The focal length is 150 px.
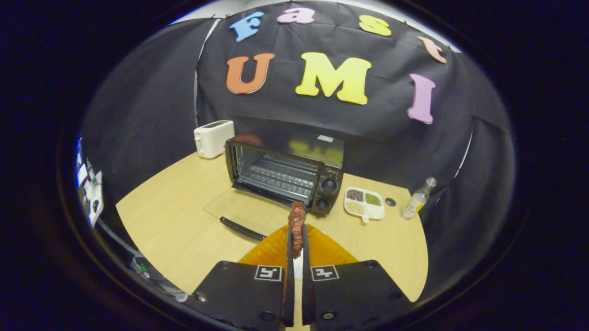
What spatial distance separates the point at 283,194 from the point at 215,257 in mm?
302

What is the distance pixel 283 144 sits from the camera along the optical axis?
0.409m

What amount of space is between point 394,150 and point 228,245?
805 mm

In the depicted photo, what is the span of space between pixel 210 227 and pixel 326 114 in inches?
27.20

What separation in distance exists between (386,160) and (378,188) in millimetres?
197

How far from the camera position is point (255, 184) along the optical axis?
477 millimetres

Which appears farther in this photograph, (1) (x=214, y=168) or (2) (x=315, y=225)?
(1) (x=214, y=168)

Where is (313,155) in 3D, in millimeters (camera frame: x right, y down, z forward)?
(37, -36, 365)

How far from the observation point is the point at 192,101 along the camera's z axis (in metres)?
0.730

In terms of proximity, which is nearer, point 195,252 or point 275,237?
point 275,237

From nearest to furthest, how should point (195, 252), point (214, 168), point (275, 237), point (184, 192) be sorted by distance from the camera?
point (275, 237) → point (195, 252) → point (184, 192) → point (214, 168)

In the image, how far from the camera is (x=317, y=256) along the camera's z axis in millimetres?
79

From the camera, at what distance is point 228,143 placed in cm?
39.6

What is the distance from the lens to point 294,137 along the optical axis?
47.3 centimetres

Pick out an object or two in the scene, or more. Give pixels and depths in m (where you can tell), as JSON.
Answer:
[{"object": "toaster oven", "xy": [285, 172], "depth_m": 0.552}, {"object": "orange plate", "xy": [271, 251], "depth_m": 0.087}, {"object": "tabletop", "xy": [175, 220]}]

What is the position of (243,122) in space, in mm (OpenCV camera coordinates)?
(-318, -295, 772)

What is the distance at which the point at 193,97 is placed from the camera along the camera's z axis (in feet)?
2.348

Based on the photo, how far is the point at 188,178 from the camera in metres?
0.506
